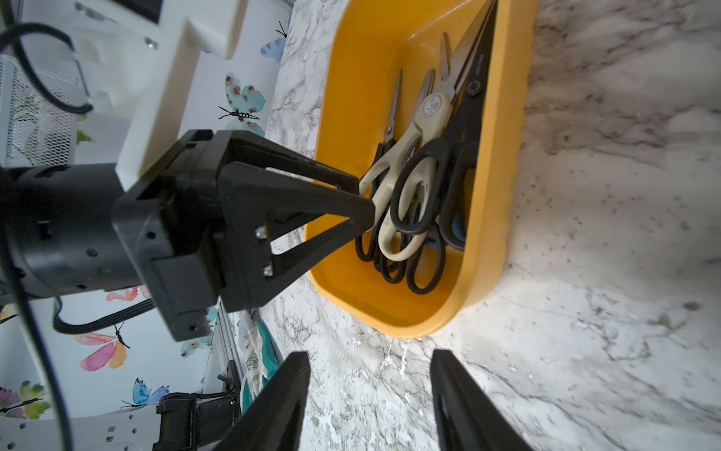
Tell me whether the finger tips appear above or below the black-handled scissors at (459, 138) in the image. Below.
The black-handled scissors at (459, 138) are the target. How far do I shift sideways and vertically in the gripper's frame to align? Right 5.7 cm, up 6.3 cm.
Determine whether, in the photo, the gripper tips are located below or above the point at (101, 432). Above.
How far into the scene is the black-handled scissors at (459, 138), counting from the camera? 15.1 cm.
